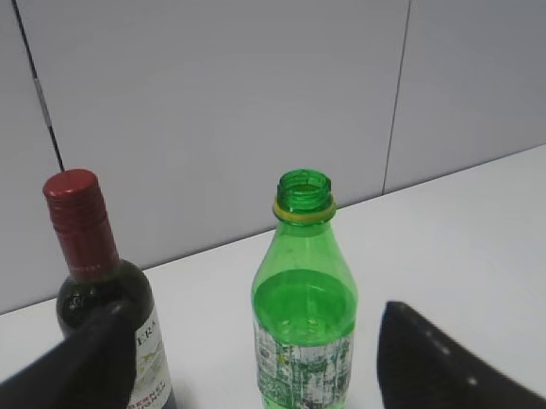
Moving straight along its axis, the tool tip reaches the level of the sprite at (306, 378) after 11.8 centimeters.
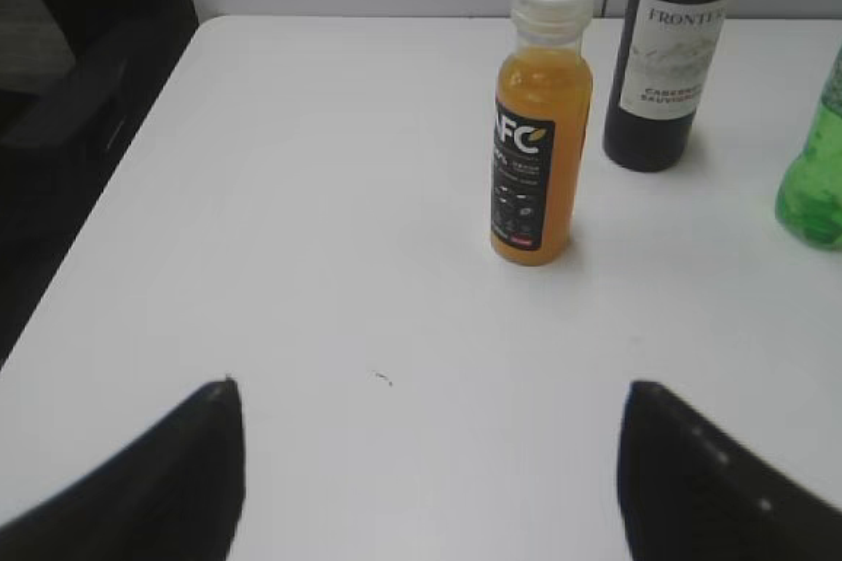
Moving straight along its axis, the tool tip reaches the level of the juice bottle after 28.1 centimeters.
